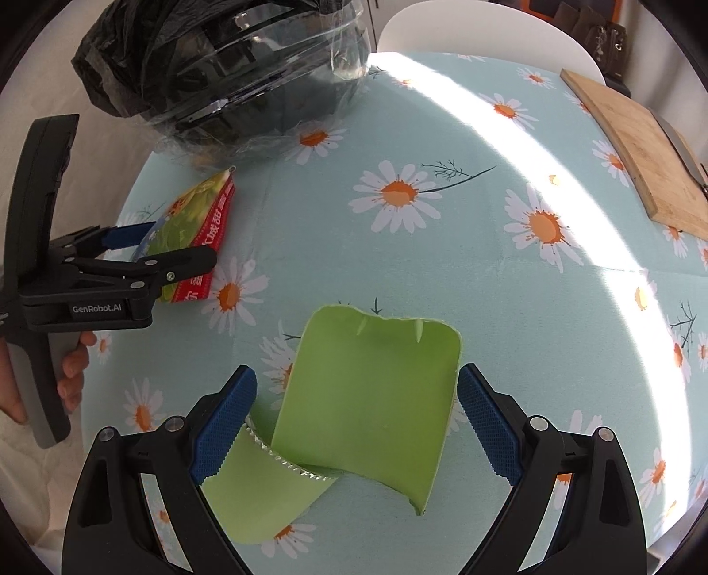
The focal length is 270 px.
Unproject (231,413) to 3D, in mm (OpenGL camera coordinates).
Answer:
(-45, -44, -88)

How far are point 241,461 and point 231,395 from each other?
4.6 centimetres

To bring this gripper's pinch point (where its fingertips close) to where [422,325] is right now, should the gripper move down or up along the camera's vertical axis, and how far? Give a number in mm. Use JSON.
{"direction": "up", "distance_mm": 24}

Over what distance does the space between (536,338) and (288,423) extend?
0.454ft

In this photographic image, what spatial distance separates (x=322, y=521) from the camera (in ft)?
0.38

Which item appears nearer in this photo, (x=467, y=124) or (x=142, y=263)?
(x=142, y=263)

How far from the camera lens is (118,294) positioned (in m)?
0.10

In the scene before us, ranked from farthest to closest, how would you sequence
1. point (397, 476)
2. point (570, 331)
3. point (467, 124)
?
point (467, 124)
point (570, 331)
point (397, 476)

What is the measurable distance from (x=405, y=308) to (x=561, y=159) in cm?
19.3

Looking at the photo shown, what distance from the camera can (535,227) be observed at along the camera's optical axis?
0.483 feet

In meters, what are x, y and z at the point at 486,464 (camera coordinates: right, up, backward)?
(0.072, -0.091, -0.112)

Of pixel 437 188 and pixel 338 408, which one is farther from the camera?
pixel 437 188

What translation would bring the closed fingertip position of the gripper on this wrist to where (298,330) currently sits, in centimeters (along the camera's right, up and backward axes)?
(-3.3, 1.6, -2.5)

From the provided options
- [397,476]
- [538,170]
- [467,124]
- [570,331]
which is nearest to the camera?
[397,476]

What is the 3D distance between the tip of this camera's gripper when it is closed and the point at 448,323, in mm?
56

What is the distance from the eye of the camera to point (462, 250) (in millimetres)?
152

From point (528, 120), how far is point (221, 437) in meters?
0.32

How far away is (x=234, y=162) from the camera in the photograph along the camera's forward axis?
19.0 centimetres

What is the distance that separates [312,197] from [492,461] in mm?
185

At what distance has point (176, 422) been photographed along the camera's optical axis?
68 mm

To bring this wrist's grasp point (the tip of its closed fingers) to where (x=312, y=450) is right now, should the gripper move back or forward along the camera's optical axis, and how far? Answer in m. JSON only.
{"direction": "back", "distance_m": 0.018}

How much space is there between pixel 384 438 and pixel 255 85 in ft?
0.67

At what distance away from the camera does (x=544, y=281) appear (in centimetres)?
13.6

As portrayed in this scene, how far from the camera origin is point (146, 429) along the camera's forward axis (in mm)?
151

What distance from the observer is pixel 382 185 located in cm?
17.5

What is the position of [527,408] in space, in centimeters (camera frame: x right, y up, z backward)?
(9.5, -6.3, -11.7)

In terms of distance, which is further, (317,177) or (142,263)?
(317,177)
